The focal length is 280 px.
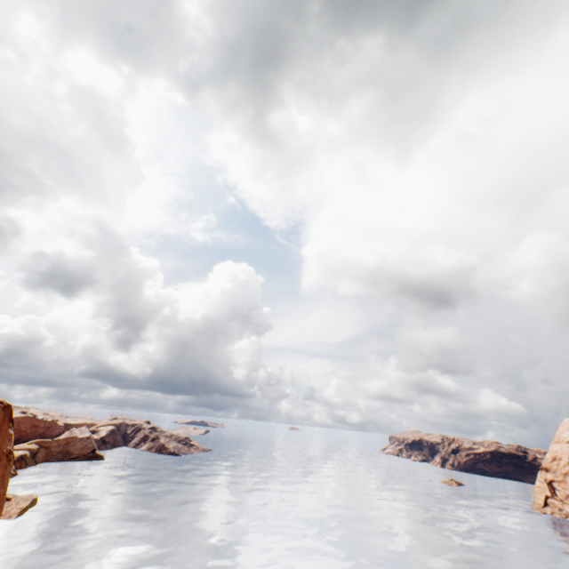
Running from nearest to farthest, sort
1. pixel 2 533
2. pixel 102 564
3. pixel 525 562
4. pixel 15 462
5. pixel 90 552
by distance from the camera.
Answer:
1. pixel 102 564
2. pixel 90 552
3. pixel 2 533
4. pixel 525 562
5. pixel 15 462

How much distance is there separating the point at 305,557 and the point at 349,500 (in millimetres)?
38072

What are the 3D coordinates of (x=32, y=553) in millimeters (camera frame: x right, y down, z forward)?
(-34607, 36926, 39062)

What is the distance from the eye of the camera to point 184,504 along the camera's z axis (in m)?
62.7

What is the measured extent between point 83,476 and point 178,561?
55137mm

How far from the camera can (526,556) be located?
52.1m

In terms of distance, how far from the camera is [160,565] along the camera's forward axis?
3888 cm

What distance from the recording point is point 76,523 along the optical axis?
161 feet

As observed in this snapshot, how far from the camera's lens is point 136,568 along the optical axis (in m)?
37.8

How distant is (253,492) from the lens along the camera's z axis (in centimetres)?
7650

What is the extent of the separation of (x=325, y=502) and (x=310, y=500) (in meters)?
3.87

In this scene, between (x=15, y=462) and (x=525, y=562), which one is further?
(x=15, y=462)

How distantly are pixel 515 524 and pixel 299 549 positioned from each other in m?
60.0

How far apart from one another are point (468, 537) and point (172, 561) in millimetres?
58600

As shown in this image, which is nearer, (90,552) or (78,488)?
(90,552)

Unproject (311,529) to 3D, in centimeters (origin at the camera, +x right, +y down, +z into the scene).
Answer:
(530, 4792, 5566)

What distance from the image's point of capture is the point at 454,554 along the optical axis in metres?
50.6

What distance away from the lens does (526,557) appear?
51.8 meters

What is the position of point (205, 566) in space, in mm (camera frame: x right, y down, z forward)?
(-10985, 39408, 39719)

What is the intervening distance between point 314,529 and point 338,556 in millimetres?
10764

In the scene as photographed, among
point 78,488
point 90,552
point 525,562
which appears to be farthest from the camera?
point 78,488

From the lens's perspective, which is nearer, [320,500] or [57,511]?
[57,511]

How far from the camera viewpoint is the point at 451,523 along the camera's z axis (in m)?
66.4
